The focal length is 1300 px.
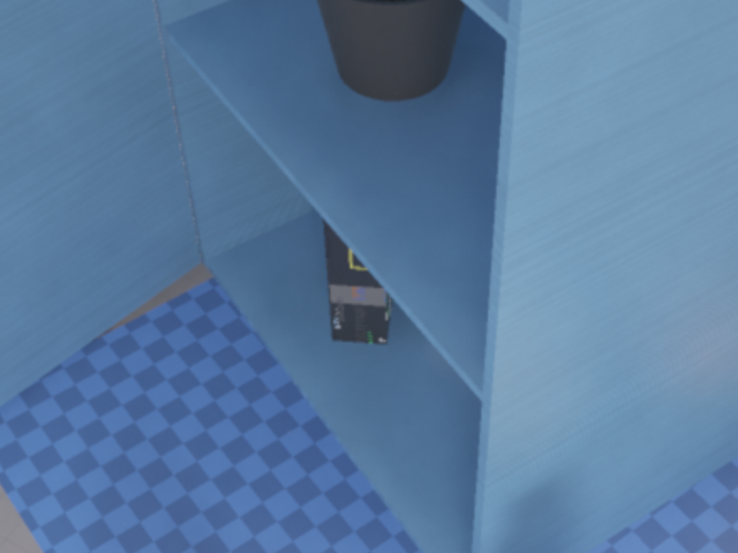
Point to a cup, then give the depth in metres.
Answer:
[374,31], 0.663 metres

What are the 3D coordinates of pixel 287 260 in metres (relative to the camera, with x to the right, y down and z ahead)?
(-0.057, -0.011, 0.911)

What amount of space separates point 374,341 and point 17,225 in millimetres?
240

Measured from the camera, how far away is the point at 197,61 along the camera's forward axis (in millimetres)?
737

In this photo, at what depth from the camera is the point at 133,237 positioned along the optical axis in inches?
33.34

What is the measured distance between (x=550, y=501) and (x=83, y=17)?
36.4 centimetres

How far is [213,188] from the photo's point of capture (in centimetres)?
87.1

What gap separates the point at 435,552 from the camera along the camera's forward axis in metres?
0.759

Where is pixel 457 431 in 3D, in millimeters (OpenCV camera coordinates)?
(55, 97, 813)

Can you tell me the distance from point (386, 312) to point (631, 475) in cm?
19.7

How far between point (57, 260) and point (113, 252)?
44mm

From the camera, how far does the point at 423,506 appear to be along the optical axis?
30.66 inches

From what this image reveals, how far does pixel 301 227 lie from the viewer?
0.932 metres

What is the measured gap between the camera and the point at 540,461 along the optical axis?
645 millimetres

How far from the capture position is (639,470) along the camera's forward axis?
0.726 meters
